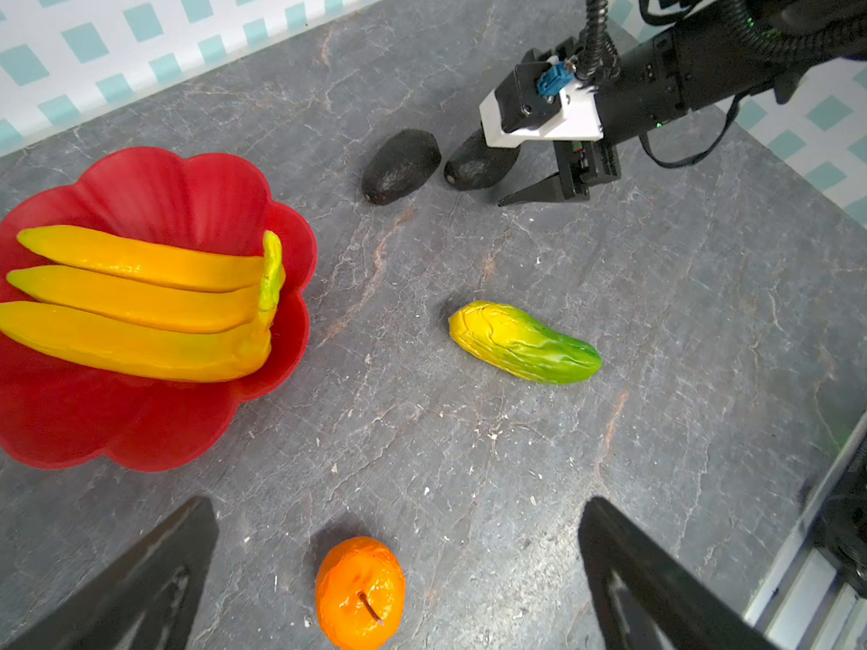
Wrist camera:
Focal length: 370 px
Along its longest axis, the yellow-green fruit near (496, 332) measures 4.7 in.
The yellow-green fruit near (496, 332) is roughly 1.8 in across.
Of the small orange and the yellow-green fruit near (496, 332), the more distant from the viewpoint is the yellow-green fruit.
